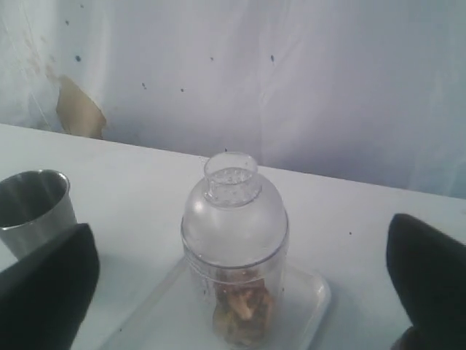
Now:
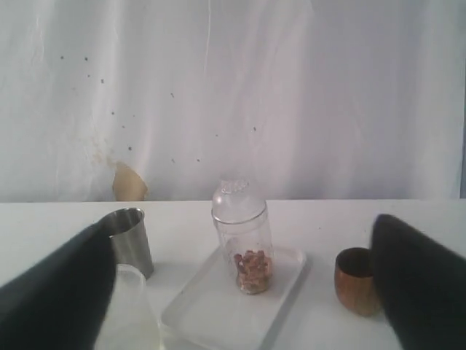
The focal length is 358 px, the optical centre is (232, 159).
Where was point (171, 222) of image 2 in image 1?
[135, 180]
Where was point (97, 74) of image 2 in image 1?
out of view
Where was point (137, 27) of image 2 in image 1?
out of view
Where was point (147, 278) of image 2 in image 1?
hidden
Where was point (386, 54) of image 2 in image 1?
out of view
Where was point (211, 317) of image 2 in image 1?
out of view
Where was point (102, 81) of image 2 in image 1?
out of view
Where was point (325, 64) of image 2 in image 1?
out of view
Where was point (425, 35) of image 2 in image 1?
out of view
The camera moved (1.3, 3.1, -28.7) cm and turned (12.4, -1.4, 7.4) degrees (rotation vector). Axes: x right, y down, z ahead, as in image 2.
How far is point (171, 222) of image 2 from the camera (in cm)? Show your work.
Same point in image 1: (135, 180)
Lens distortion: small
With the camera's turn undone = (135, 180) rotated by (-12.4, 1.4, -7.4) degrees = (149, 272)
Shift in y = 272 - 222 = 50 px
Pixels from centre = 272 - 159 = 113 px
Depth = (focal length * move down - pixels from centre * move ahead) / shift = (358 * 3.1 - 113 * (-28.7)) / 50 = (1109.8 - (-3243.1)) / 50 = 4352.9 / 50 = 87.1 cm
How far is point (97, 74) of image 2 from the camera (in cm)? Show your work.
Same point in image 1: out of view, so can't triangulate
Estimated depth ~ 85.3 cm
